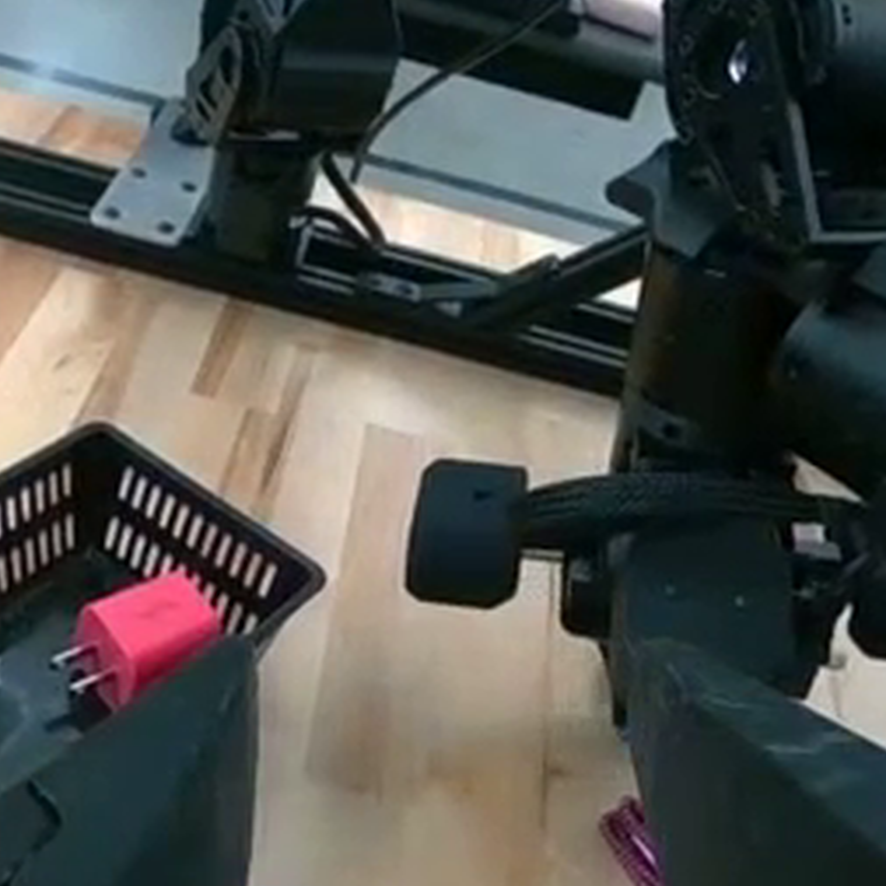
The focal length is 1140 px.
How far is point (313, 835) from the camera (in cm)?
38.1
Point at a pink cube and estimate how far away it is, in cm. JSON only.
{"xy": [141, 635], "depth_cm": 38.5}
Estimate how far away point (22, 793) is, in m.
0.07
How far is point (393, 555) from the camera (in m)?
0.50
